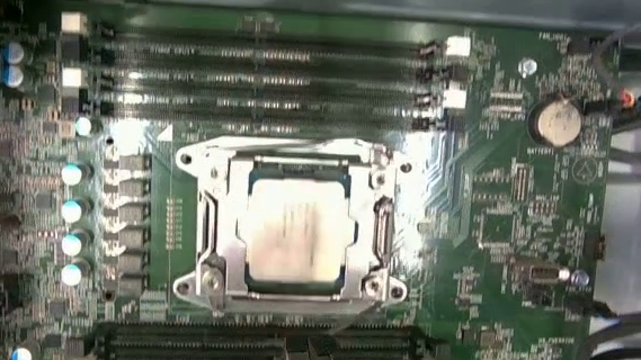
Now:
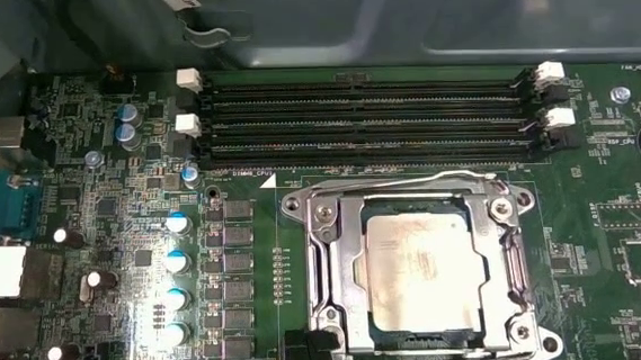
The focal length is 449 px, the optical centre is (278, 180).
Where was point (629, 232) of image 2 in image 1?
[492, 202]
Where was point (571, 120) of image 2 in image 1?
[461, 104]
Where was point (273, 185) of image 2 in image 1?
[169, 137]
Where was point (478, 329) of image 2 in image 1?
[338, 281]
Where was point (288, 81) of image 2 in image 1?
[191, 23]
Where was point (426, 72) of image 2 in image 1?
[338, 25]
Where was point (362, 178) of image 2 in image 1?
[257, 136]
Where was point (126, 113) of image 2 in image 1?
[12, 53]
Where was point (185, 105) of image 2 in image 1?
[71, 56]
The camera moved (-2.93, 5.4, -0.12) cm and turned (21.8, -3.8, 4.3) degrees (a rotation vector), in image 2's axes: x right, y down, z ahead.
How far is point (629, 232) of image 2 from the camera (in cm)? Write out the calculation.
Same point in image 1: (492, 202)
Lens distortion: small
With the camera's turn undone = (492, 202) rotated by (-21.8, 3.8, -4.3) degrees = (560, 369)
Parallax in y = 369 - 232 = 137 px
Pixels from centre = 369 - 180 = 189 px
Depth = (focal length * move down - pixels from centre * move ahead) / parallax = (449 * 5.4 - 189 * (-0.12)) / 137 = (2424.6 - (-22.68)) / 137 = 2447.28 / 137 = 17.9 cm
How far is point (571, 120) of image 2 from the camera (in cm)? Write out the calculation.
Same point in image 1: (461, 104)
Lens distortion: small
With the camera's turn undone = (461, 104) rotated by (-21.8, 3.8, -4.3) degrees = (498, 262)
Parallax in y = 262 - 120 = 142 px
Pixels from centre = 262 - 180 = 82 px
Depth = (focal length * move down - pixels from centre * move ahead) / parallax = (449 * 5.4 - 82 * (-0.12)) / 142 = (2424.6 - (-9.84)) / 142 = 2434.44 / 142 = 17.1 cm
